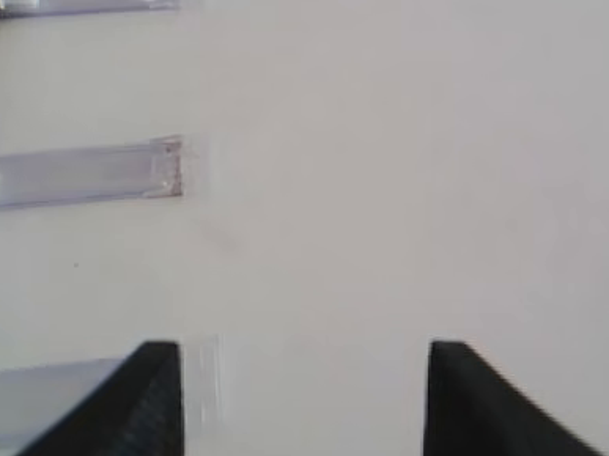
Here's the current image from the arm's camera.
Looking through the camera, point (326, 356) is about 0.350 m away.
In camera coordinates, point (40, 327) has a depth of 0.359 m.
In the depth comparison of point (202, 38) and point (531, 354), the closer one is point (531, 354).
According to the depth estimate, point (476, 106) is 0.438 m from the camera.
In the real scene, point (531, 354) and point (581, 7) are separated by 0.249 m, point to point.
